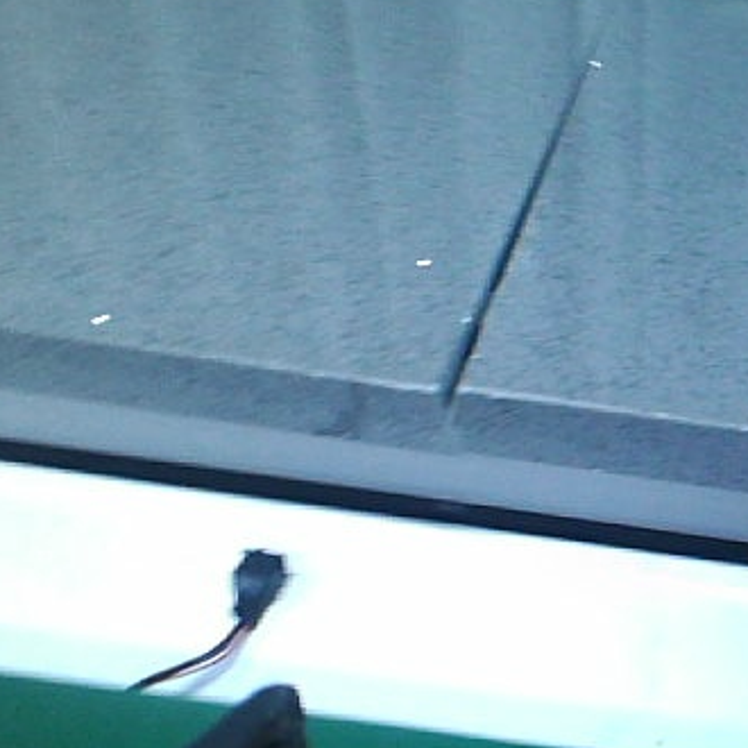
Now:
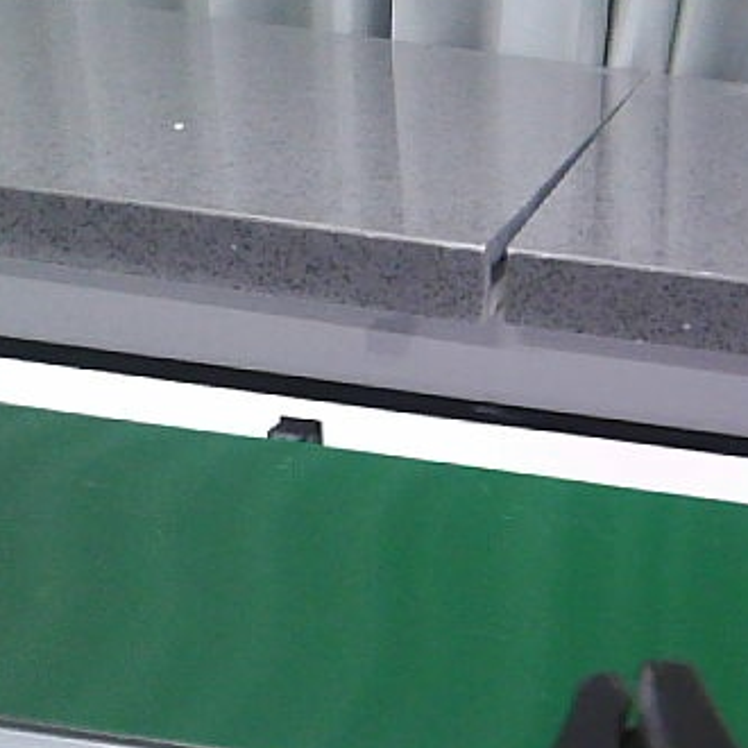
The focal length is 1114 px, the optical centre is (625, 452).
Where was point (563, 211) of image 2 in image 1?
[518, 307]
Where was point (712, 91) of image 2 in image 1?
[688, 21]
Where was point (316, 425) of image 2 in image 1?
[278, 561]
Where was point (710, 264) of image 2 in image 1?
[668, 396]
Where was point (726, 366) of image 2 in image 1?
[685, 486]
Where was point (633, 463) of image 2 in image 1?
[594, 579]
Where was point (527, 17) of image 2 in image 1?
out of view
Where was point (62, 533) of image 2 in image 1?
out of view
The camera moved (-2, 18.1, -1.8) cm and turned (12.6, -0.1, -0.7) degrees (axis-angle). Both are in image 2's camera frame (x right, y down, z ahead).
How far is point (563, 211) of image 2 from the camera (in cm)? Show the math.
Same point in image 1: (518, 307)
Lens distortion: small
Without the rotation = (518, 307) rotated by (-12.6, 0.1, 0.7) degrees = (521, 552)
Parallax in y = 552 - 211 = 341 px
Pixels from centre = 552 - 452 = 100 px
Depth = (focal length × move down - pixels from centre × move ahead) / parallax = (1114 × 18.1 - 100 × (-1.8)) / 341 = (20163.4 - (-180)) / 341 = 20343.4 / 341 = 59.7 cm
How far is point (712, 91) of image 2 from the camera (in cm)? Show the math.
Same point in image 1: (688, 21)
Lens distortion: small
Without the rotation = (688, 21) rotated by (-12.6, 0.1, 0.7) degrees = (690, 285)
Parallax in y = 285 - 91 = 194 px
Pixels from centre = 285 - 452 = -167 px
Depth = (focal length × move down - pixels from centre × move ahead) / parallax = (1114 × 18.1 - (-167) × (-1.8)) / 194 = (20163.4 - 300.6) / 194 = 19862.8 / 194 = 102.4 cm
